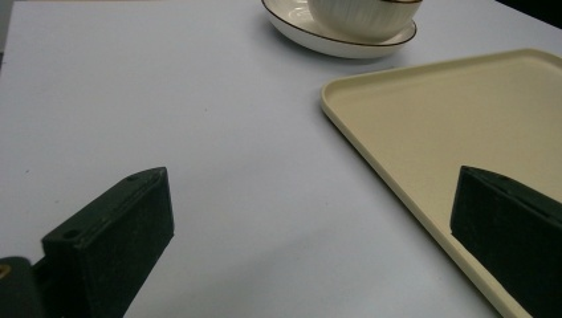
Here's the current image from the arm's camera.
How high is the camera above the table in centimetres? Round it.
14
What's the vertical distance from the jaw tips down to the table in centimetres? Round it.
5
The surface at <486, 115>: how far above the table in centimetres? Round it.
0
